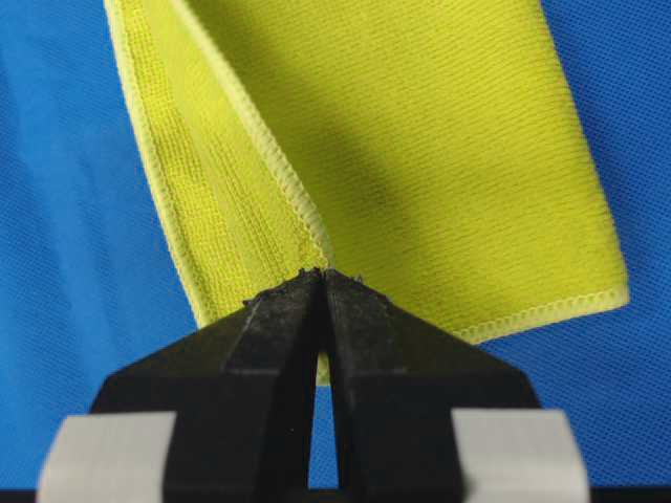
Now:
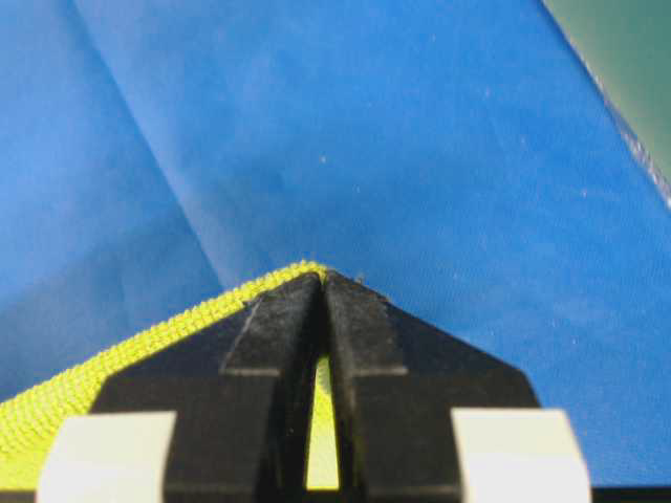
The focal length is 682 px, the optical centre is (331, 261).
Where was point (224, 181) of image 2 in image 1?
out of view
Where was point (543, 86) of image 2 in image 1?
out of view
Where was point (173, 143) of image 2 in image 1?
out of view
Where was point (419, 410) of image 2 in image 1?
on the gripper
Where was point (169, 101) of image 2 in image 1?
out of view
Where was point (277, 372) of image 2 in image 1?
on the gripper
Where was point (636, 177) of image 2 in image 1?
out of view
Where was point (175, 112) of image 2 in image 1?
out of view
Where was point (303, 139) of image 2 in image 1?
out of view
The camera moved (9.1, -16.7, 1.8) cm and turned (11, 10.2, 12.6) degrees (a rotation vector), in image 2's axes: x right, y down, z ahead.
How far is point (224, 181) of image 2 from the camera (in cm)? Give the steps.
Match in image 1: out of view, so can't triangulate
Estimated depth ≈ 27.1 cm
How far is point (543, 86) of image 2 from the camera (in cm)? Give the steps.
Match in image 1: out of view, so can't triangulate
Estimated depth ≈ 28.5 cm
